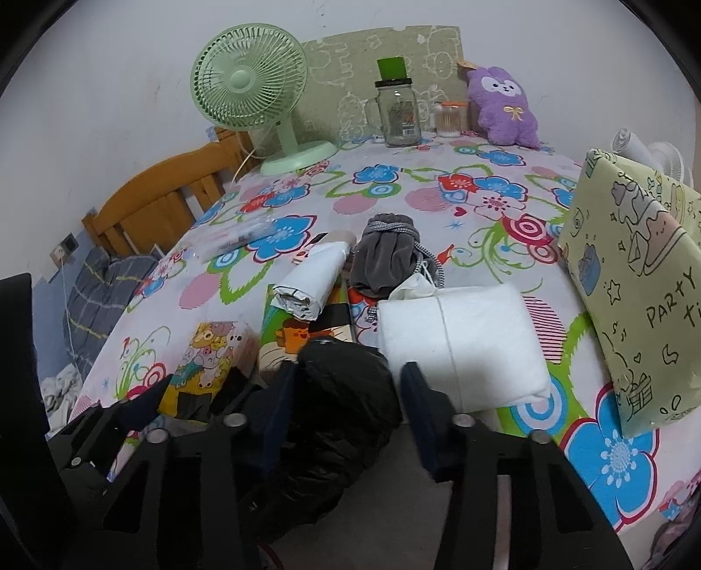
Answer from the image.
need distance pixel (212, 119) to pixel (407, 352)
(in inches) A rough figure will do. Say it as you would aloud.
twenty-one inches
Which is nearer to the camera, would you say: pixel (412, 417) or pixel (212, 119)?
pixel (412, 417)
Report the depth value at pixel (424, 265). (in inches) A rough figure will do. Say it as you would aloud.
six inches
Camera distance of pixel (149, 179) (inches)? A rough figure will do. Say it as you would aloud.
twenty-five inches
